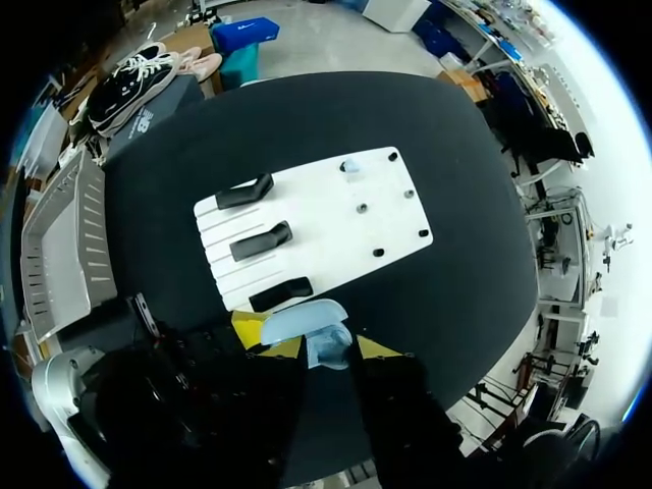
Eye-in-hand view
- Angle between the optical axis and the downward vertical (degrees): 13°
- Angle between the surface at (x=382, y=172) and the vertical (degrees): 90°
